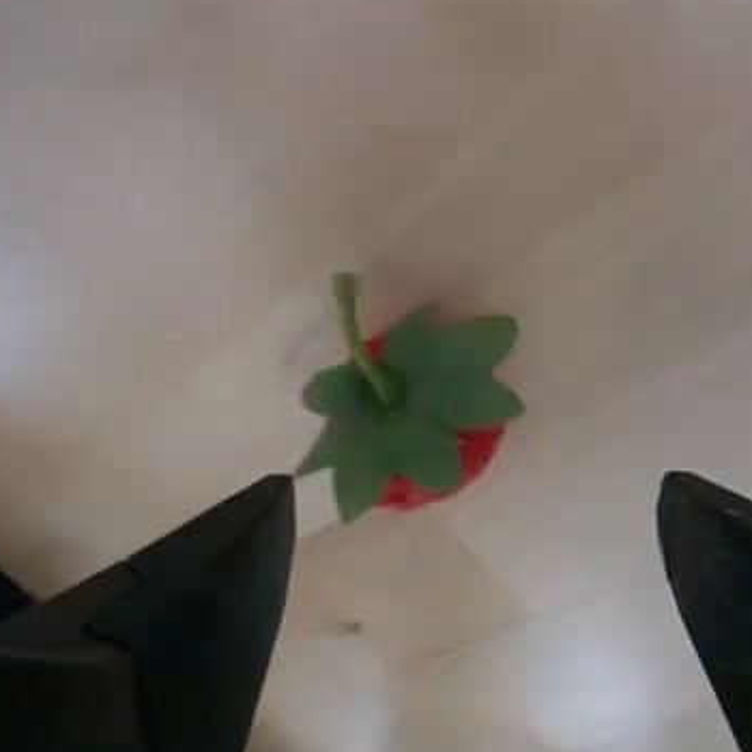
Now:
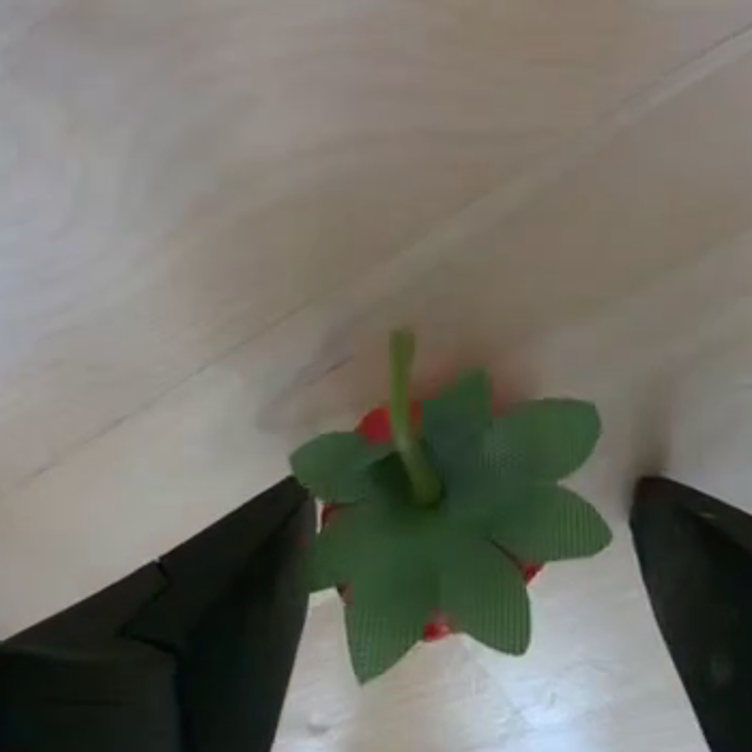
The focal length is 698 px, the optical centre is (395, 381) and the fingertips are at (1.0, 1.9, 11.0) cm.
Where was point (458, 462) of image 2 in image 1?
[413, 373]
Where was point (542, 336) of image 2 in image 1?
[495, 268]
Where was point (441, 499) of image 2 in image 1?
[402, 400]
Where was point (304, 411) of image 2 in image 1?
[318, 351]
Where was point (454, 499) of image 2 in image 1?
[412, 399]
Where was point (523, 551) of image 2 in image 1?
[462, 425]
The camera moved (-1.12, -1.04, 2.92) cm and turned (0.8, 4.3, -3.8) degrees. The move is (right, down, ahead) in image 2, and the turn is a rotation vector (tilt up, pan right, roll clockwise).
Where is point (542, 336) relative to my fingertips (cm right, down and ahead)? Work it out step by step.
Match in image 1: (495, 268)
Lens distortion: small
With the camera's turn undone = (495, 268) rotated by (-0.8, -4.3, 3.8) degrees = (449, 284)
Parallax in x = 449 - 542 = -93 px
Pixels from centre = 449 - 395 = 54 px
Depth = (focal length * move right - pixels from centre * move ahead) / parallax = (698 * (-1.12) - 54 * 2.92) / (-93) = (-781.76 - 157.68) / (-93) = -939.44 / (-93) = 10.1 cm
Right of the camera = (x - centre x) * depth / focal length = (542 - 395) * 10.1 / 698 = 2.1 cm
Down from the camera = (y - centre y) * depth / focal length = (336 - 381) * 10.1 / 698 = -0.7 cm
Offset = (right, down, depth) - fingertips = (2.1, -0.7, 10.1) - (1.0, 1.9, 11.0) = (1.1, -2.6, -0.9) cm
Would closing now pinch that exact spot? no
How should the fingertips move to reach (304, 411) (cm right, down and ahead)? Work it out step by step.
Match in image 1: (318, 351)
Lens distortion: small
With the camera's turn undone = (318, 351) rotated by (-0.8, -4.3, 3.8) degrees = (266, 354)
Parallax in y = 354 - 411 = -57 px
Pixels from centre = 354 - 381 = -27 px
Depth = (focal length * move down - pixels from centre * move ahead) / parallax = (698 * (-1.04) - (-27) * 2.92) / (-57) = (-725.92 - (-78.84)) / (-57) = -647.08 / (-57) = 11.4 cm
Right of the camera = (x - centre x) * depth / focal length = (304 - 395) * 11.4 / 698 = -1.5 cm
Down from the camera = (y - centre y) * depth / focal length = (411 - 381) * 11.4 / 698 = 0.5 cm
Offset = (right, down, depth) - fingertips = (-1.5, 0.5, 11.4) - (1.0, 1.9, 11.0) = (-2.5, -1.4, 0.4) cm
Would closing now pinch that exact spot? maybe
